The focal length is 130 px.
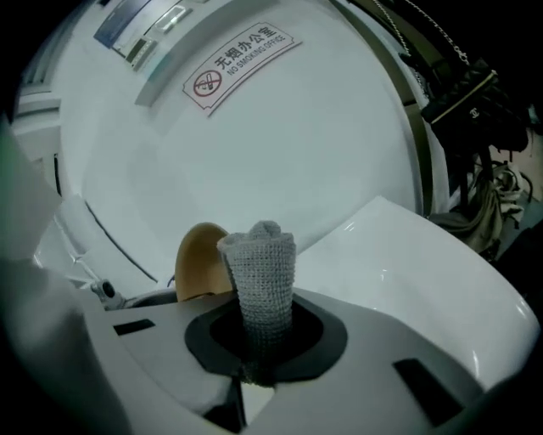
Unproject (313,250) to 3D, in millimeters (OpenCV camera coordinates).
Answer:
(95, 74, 288)

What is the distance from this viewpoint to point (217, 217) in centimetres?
30.0

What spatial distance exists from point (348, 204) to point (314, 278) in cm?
18.0

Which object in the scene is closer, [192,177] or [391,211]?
[391,211]

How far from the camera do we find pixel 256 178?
0.845 ft

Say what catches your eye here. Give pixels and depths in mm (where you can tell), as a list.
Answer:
- grey knitted cloth (261, 276): 68 mm
- bowl (199, 260)

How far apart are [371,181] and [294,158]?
18.2 centimetres

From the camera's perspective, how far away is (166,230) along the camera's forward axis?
32.1 centimetres

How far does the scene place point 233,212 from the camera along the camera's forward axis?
292 millimetres

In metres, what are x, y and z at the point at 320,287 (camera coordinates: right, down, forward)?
(0.092, 0.134, 0.223)

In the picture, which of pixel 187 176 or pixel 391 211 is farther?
pixel 187 176

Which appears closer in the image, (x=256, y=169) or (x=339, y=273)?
(x=339, y=273)

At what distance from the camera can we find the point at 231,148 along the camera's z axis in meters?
0.23

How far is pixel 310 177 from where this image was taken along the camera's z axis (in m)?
0.25

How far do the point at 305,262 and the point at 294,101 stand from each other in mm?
337

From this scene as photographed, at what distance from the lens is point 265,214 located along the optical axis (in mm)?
289

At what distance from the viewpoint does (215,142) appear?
0.746 ft

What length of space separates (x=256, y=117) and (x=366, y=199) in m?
0.30
